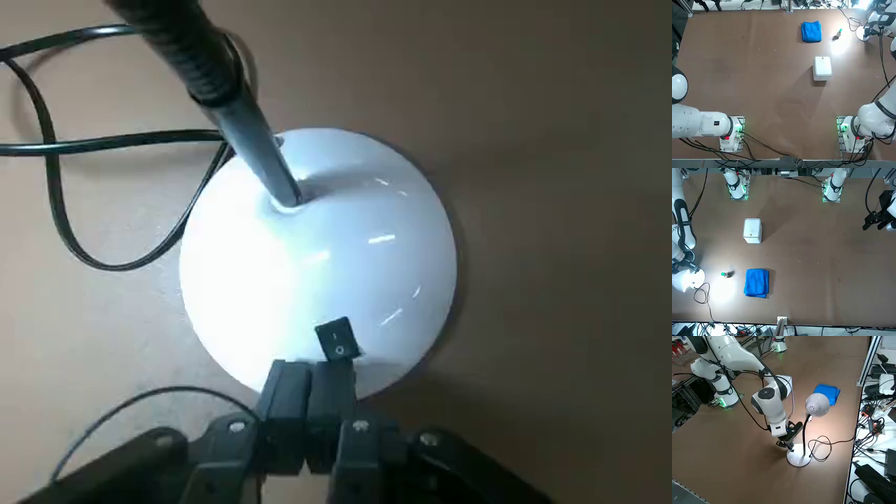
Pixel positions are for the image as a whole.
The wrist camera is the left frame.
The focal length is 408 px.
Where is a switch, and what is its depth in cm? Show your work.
Position in the image: (336, 340)
Endpoints: (321, 346), (354, 336)
Apparent size = sqrt((354 - 321)^2 + (346 - 336)^2) = 34 px
Actual size: about 1.5 cm
Depth = focal length * actual size / apparent size = 408 * 1.5 / 34 = 18.0 cm
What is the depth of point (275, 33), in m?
0.218
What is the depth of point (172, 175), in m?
0.217
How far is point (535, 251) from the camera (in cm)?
20.6
